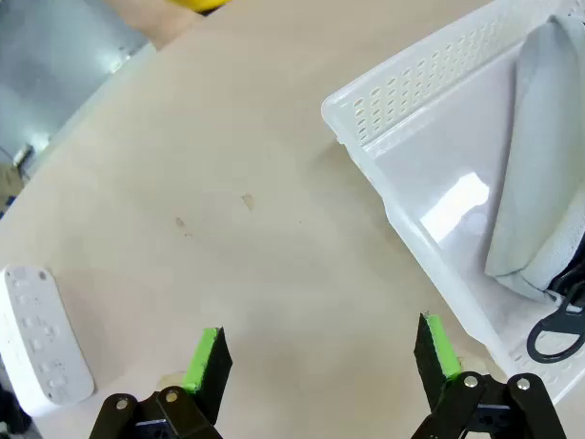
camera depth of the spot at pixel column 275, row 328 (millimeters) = 244
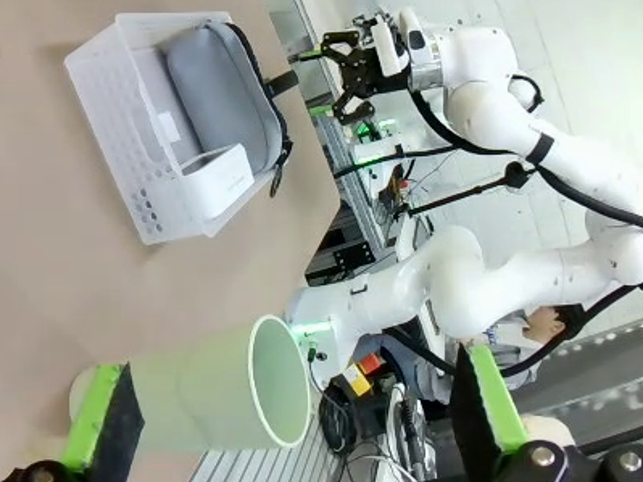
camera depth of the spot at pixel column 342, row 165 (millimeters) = 2269
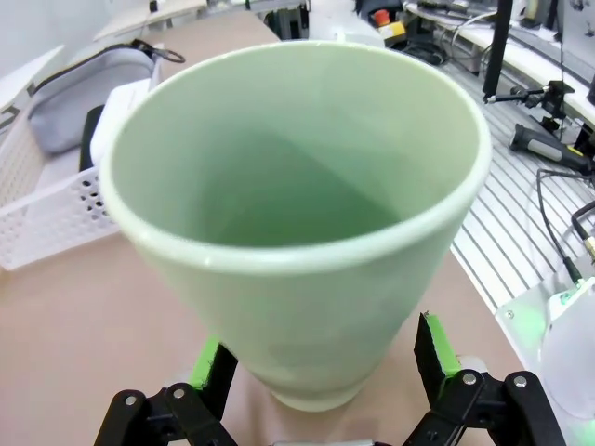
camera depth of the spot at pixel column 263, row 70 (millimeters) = 97
